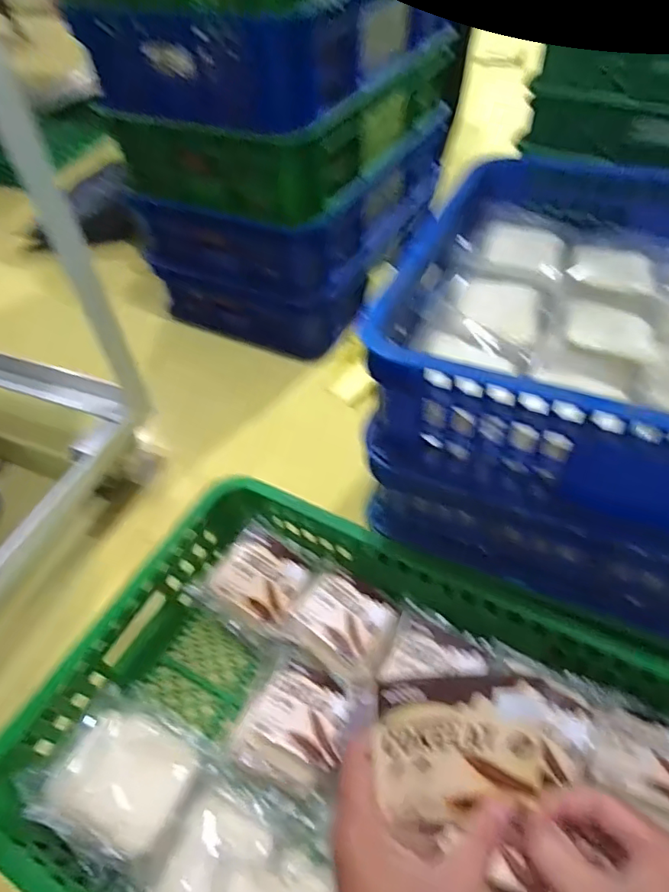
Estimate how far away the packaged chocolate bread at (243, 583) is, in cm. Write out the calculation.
Opposite edges: (299, 548), (231, 628)
Real size ≈ 12.9 cm
Size in pixels = √((299 - 231)² + (628 - 548)²) = 105 px
Focal length ≈ 540 px
Distance = focal length · real size / size in pixels = 540 · 12.9 / 105 = 66.3 cm
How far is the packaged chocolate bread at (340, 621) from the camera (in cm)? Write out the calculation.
Opposite edges: (295, 600), (378, 657)
Real size ≈ 11.3 cm
Size in pixels = √((378 - 295)² + (657 - 600)²) = 101 px
Distance = focal length · real size / size in pixels = 540 · 11.3 / 101 = 60.4 cm
